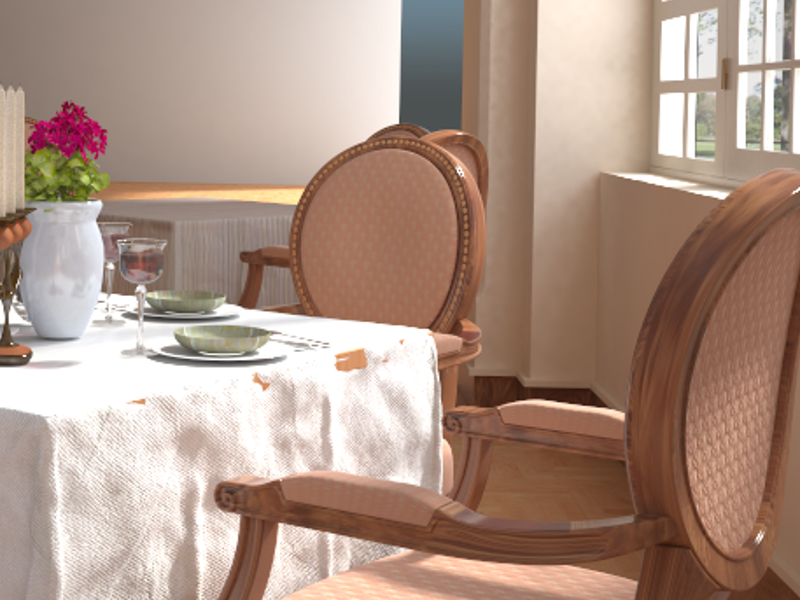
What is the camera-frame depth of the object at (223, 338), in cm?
188.0
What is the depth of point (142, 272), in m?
1.833
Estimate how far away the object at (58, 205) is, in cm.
198.5
